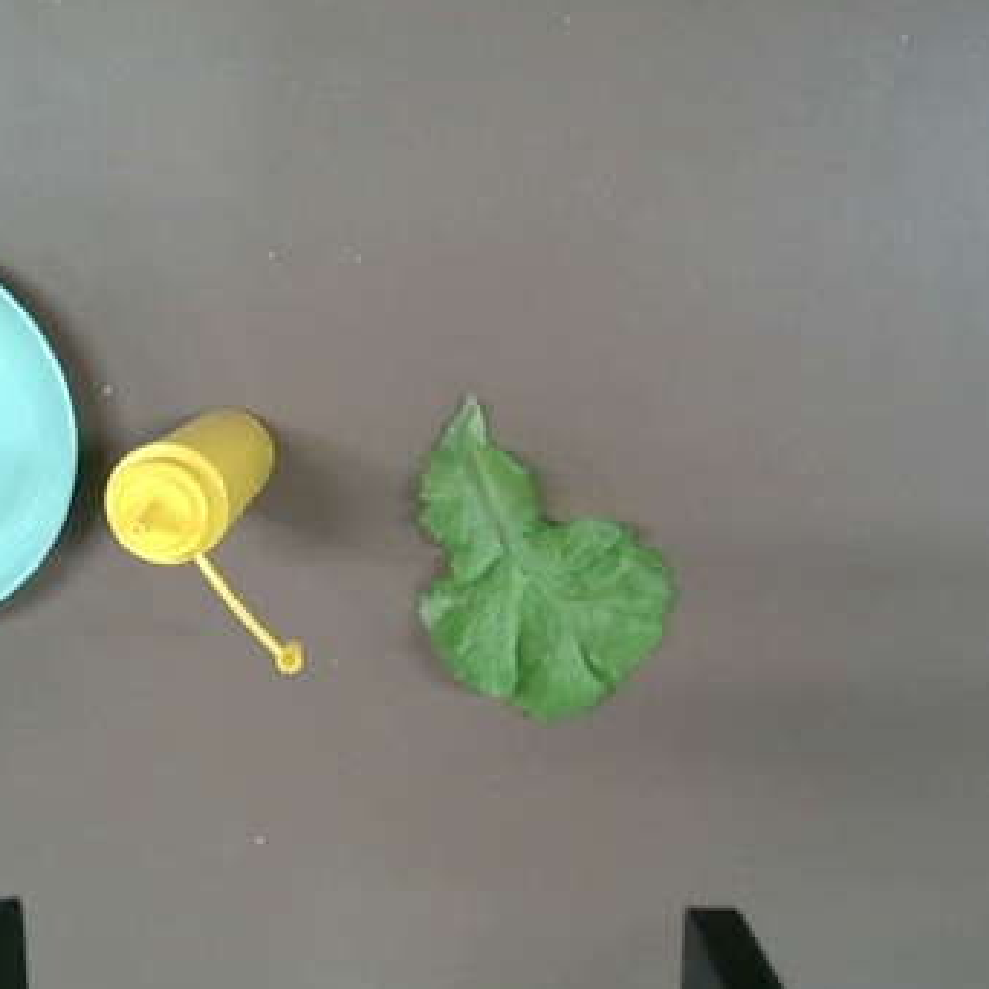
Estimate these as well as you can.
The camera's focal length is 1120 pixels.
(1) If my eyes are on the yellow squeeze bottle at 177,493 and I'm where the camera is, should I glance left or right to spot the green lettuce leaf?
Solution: Right
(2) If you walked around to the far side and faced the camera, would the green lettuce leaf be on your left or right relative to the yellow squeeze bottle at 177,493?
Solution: Left
